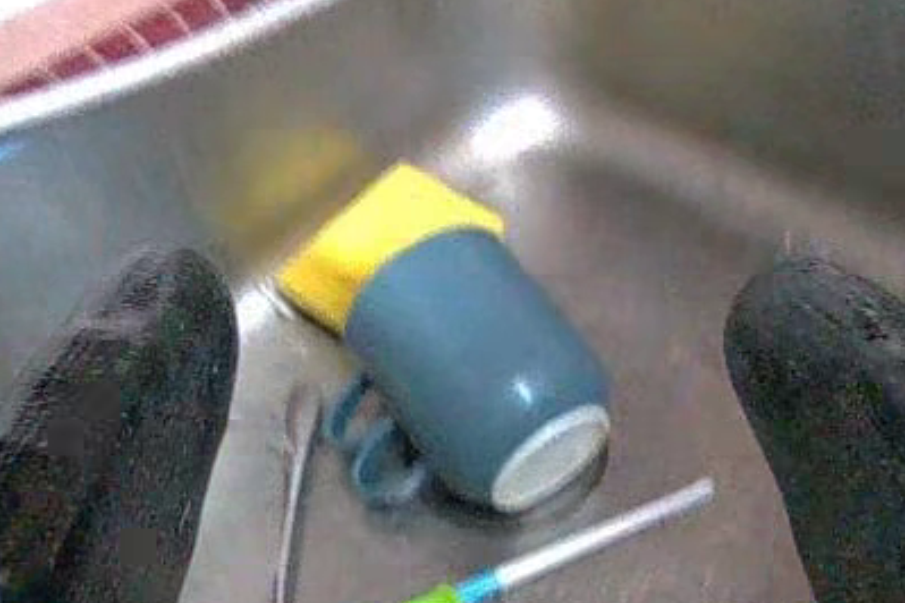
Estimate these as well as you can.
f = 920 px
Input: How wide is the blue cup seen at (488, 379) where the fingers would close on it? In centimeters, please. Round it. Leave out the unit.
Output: 9
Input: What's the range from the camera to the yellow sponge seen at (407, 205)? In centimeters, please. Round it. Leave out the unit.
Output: 46
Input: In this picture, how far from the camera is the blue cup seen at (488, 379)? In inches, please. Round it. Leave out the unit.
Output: 14
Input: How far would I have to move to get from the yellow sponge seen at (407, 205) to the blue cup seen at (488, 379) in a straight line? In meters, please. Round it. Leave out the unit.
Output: 0.14
